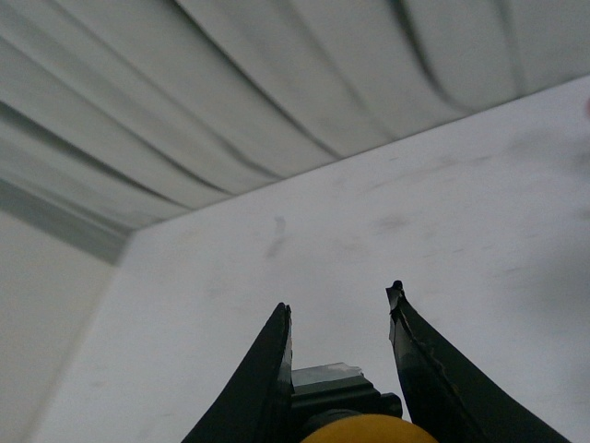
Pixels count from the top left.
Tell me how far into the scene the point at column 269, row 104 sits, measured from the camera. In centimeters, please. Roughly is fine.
roughly 44 cm
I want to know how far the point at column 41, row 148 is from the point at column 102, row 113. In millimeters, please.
roughly 173 mm
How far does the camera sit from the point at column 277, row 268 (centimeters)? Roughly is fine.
roughly 50 cm
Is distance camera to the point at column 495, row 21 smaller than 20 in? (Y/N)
Y
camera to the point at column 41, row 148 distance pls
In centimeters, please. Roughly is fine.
roughly 58 cm
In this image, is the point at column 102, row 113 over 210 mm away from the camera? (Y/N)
Y
